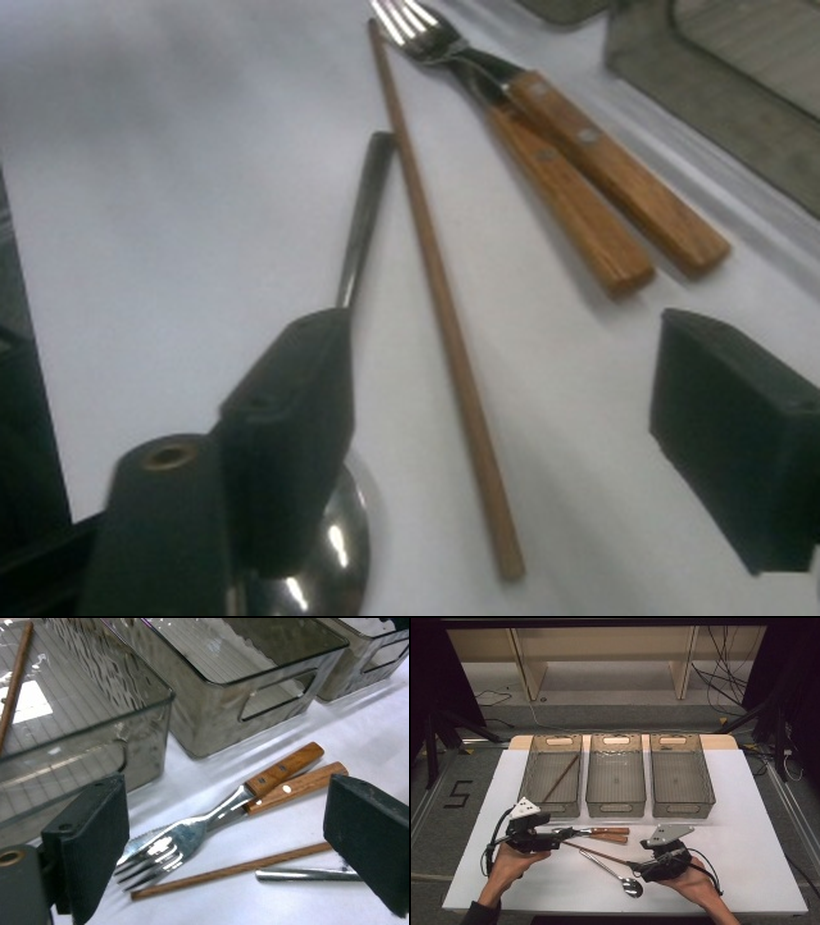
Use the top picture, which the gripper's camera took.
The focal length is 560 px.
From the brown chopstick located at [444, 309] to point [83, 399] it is 0.12 metres.
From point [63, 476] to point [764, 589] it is 0.19 metres.
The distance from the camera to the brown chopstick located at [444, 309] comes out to 0.18 metres.
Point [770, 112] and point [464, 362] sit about 0.13 metres from each other.
